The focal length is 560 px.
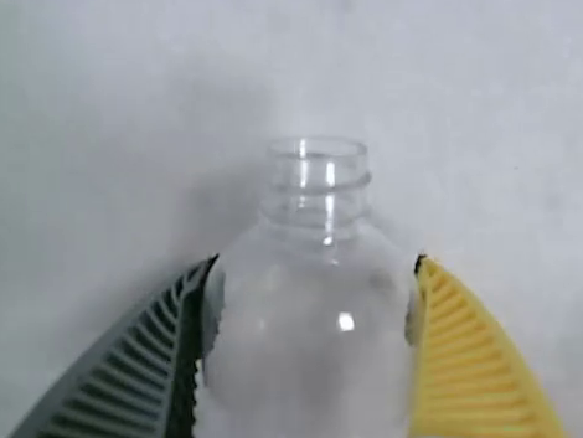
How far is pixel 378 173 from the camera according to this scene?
4.99 inches

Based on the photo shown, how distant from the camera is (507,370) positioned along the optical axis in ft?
0.294

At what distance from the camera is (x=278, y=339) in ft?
0.336

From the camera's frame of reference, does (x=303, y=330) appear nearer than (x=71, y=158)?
Yes

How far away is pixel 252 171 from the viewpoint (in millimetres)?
128

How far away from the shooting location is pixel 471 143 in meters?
0.124

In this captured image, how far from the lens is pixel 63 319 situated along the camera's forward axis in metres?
0.139

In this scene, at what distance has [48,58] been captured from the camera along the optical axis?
0.126m

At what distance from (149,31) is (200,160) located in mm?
31

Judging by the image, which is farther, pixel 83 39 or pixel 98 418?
pixel 83 39

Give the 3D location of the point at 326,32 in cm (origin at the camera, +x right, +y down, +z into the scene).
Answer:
(0.8, -4.1, 12.1)

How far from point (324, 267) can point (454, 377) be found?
30 mm

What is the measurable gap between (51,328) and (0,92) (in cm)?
5.8

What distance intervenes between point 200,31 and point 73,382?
0.076 metres

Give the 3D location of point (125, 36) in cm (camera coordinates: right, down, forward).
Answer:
(-3.7, -4.1, 12.4)

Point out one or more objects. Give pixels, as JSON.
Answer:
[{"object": "clear plastic bottle", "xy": [310, 328]}]

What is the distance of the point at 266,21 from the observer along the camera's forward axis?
12.2 cm
